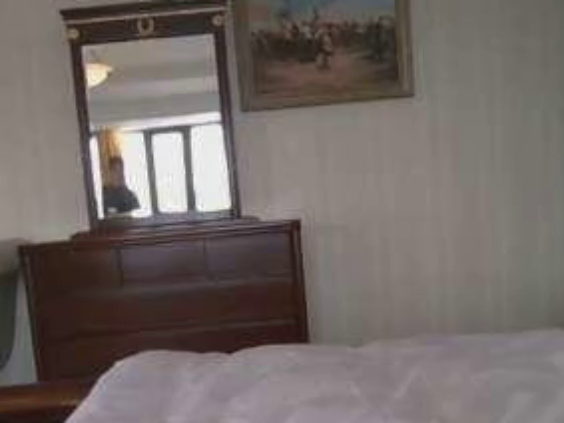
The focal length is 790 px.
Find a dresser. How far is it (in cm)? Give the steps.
Pixel: (112, 296)
Edge pixels: (30, 313), (302, 274)
Size in pixels = sqrt((302 - 30)^2 + (313 - 274)^2) = 275 px
True size ≈ 114.6 cm
Distance = focal length * true size / size in pixels = 790 * 114.6 / 275 = 329.2 cm
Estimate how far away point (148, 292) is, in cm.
326.8
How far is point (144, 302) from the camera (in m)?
3.271
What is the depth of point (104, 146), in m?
3.610
